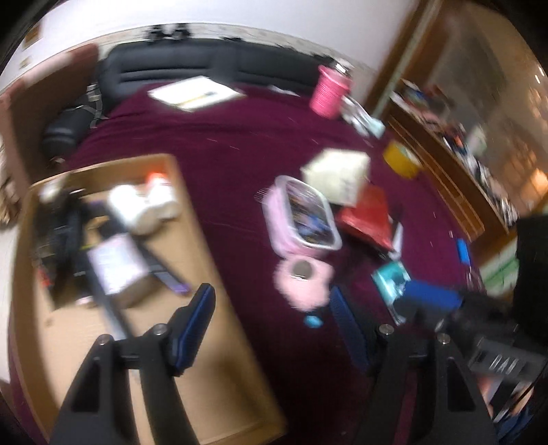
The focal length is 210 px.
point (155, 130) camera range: 29.9 centimeters
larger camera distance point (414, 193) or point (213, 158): point (414, 193)
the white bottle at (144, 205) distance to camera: 16.7 centimeters
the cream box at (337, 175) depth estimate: 24.7 centimeters
